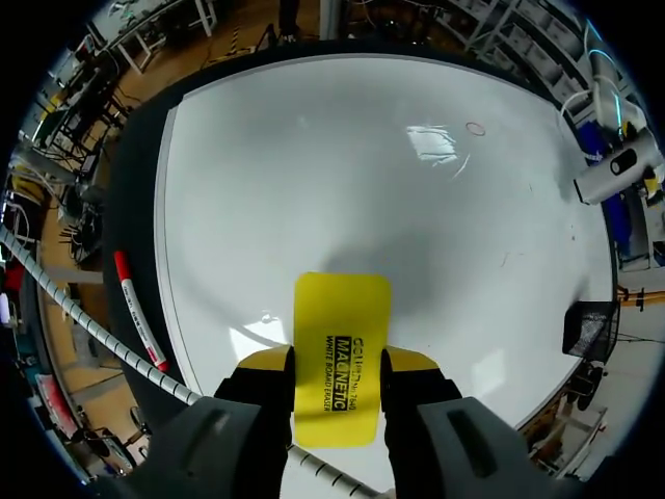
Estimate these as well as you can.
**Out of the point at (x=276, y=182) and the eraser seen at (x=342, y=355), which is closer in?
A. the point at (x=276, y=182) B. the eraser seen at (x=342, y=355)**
B

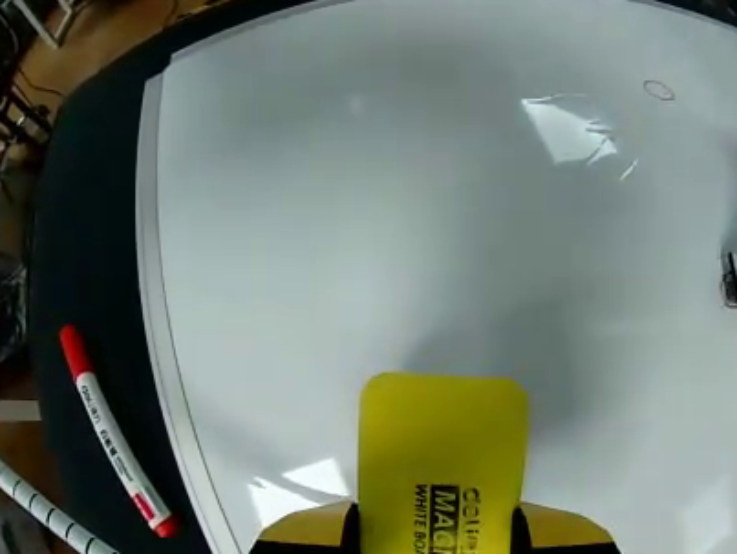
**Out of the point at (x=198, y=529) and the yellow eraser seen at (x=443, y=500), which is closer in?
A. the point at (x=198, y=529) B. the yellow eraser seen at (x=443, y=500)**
B

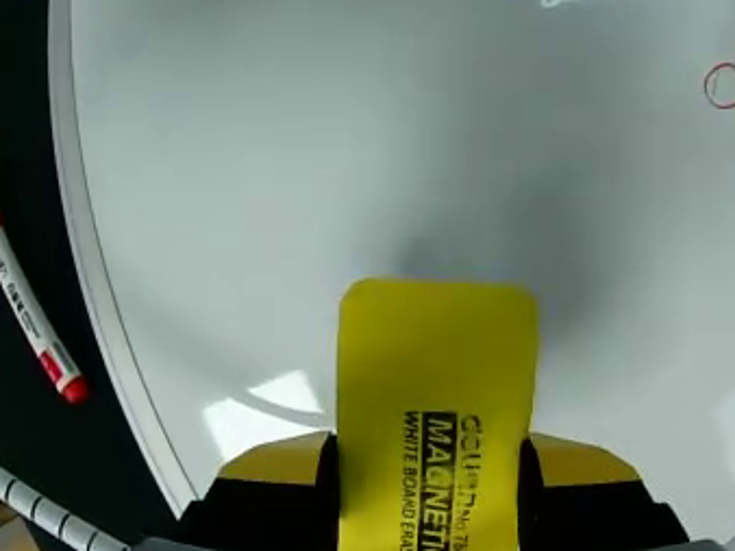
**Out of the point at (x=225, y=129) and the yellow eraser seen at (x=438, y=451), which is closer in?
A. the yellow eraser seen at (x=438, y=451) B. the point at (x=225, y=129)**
A

